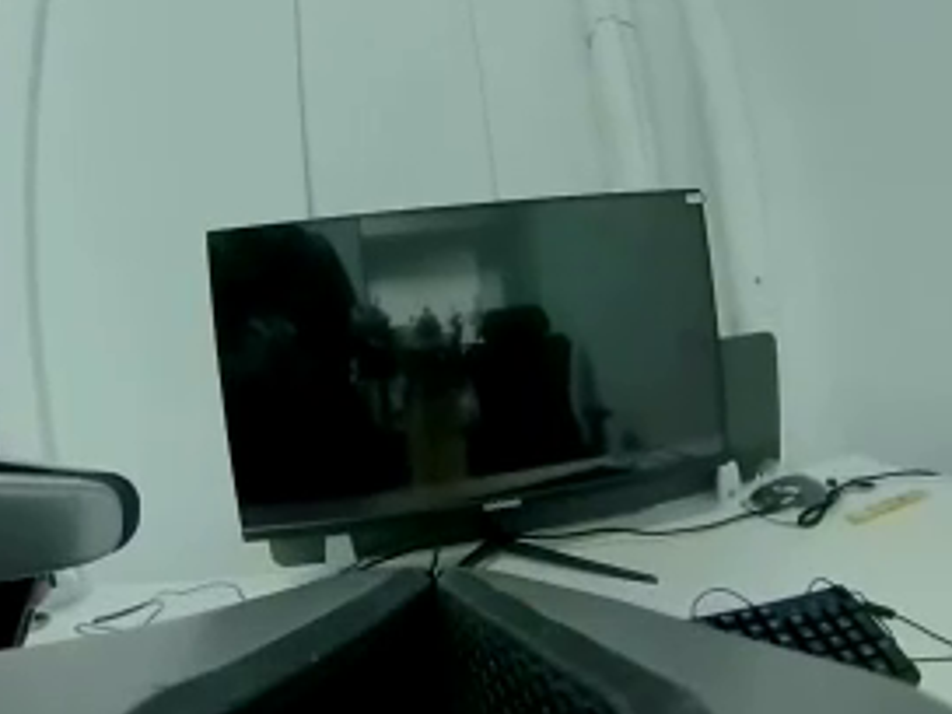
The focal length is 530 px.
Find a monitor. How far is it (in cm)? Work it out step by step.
Location: (425, 376)
Endpoints: (454, 209), (486, 523)
Size in the image = sqrt((486 - 454)^2 + (523 - 209)^2) = 316 px
True size: about 37.9 cm
Depth = focal length * true size / size in the image = 530 * 37.9 / 316 = 63.6 cm
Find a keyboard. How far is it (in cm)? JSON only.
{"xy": [831, 624], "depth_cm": 37.4}
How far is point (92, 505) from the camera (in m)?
0.119
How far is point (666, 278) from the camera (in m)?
0.638
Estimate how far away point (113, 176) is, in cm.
79.6
